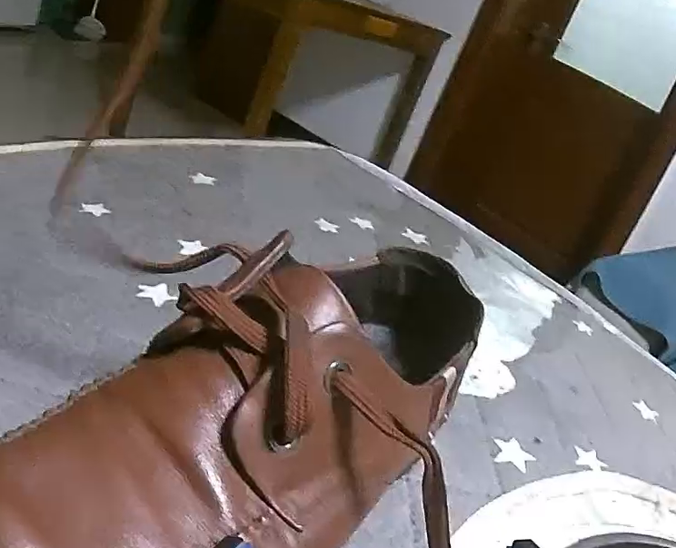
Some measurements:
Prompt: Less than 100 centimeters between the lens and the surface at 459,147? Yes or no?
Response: No

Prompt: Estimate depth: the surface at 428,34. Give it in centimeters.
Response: 230.6 centimeters

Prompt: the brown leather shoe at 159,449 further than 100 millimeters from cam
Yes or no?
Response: Yes

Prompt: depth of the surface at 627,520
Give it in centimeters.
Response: 33.6 centimeters

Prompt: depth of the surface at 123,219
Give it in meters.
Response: 0.437 meters

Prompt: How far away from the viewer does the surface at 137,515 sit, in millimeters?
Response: 174 millimeters

